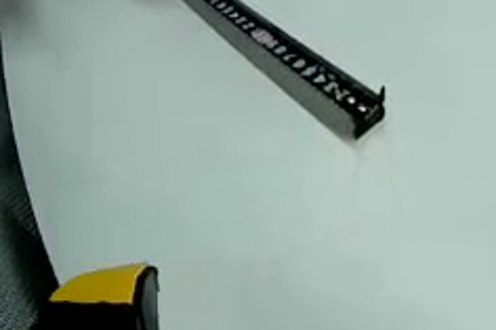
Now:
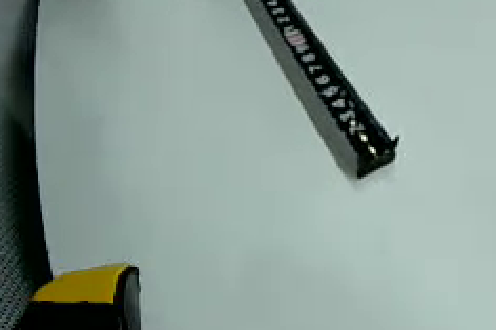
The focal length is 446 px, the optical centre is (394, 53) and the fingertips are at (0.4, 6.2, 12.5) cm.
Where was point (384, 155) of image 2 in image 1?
[374, 110]
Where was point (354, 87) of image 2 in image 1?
[330, 62]
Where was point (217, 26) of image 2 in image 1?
[182, 47]
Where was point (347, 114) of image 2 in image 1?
[330, 85]
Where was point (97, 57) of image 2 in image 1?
[71, 96]
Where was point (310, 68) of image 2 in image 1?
[284, 57]
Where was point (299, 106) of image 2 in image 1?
[279, 90]
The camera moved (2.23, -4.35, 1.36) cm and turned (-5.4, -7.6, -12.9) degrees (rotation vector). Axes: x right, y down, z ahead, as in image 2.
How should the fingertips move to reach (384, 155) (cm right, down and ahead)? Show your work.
Match in image 1: (374, 110)
Lens distortion: small
Corrected for the turn = (374, 110) rotated by (5.4, 7.6, 12.9) degrees = (425, 69)
Disparity in y = 69 - 155 = -86 px
Pixels from centre = 69 - 53 = 16 px
Depth = (focal length * move down - pixels from centre * move ahead) / disparity = (446 * (-4.35) - 16 * 1.36) / (-86) = (-1940.1 - 21.76) / (-86) = -1961.86 / (-86) = 22.8 cm
Right of the camera = (x - centre x) * depth / focal length = (384 - 394) * 22.8 / 446 = -0.5 cm
Down from the camera = (y - centre y) * depth / focal length = (155 - 53) * 22.8 / 446 = 5.2 cm
Offset = (right, down, depth) - fingertips = (-0.5, 5.2, 22.8) - (0.4, 6.2, 12.5) = (-0.9, -1.0, 10.3) cm
Is that point where the fingertips would close? no
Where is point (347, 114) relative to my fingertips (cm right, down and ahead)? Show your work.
Match in image 1: (330, 85)
Lens distortion: small
Corrected for the turn = (330, 85) rotated by (5.4, 7.6, 12.9) degrees = (388, 35)
Disparity in y = 35 - 114 = -79 px
Pixels from centre = 35 - 53 = -18 px
Depth = (focal length * move down - pixels from centre * move ahead) / disparity = (446 * (-4.35) - (-18) * 1.36) / (-79) = (-1940.1 - (-24.48)) / (-79) = -1915.62 / (-79) = 24.2 cm
Right of the camera = (x - centre x) * depth / focal length = (347 - 394) * 24.2 / 446 = -2.6 cm
Down from the camera = (y - centre y) * depth / focal length = (114 - 53) * 24.2 / 446 = 3.3 cm
Offset = (right, down, depth) - fingertips = (-2.6, 3.3, 24.2) - (0.4, 6.2, 12.5) = (-3.0, -2.9, 11.7) cm
Is that point where the fingertips would close? no
